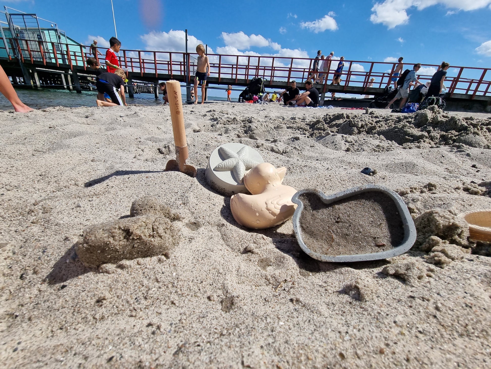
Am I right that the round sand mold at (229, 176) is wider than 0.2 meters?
Nope

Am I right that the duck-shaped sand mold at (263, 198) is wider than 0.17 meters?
Nope

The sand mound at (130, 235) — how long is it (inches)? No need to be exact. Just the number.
4

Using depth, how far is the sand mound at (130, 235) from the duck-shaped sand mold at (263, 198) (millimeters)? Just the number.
155

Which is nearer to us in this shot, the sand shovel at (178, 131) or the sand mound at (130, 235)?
sand mound

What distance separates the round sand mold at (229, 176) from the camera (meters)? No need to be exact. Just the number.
0.40

